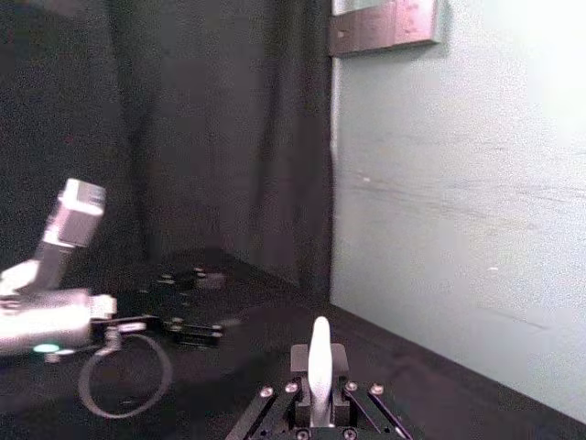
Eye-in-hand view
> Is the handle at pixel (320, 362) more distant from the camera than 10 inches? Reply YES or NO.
NO
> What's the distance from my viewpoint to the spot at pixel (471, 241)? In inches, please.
Around 29.5 inches.
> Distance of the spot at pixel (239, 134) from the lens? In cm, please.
The spot at pixel (239, 134) sits about 87.6 centimeters away.
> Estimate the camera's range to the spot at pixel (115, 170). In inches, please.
The camera is 29.7 inches from the spot at pixel (115, 170).
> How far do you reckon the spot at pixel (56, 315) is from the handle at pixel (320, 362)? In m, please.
Roughly 0.311 meters in a straight line.
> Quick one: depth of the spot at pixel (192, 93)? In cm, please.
It's about 79.6 centimeters away.
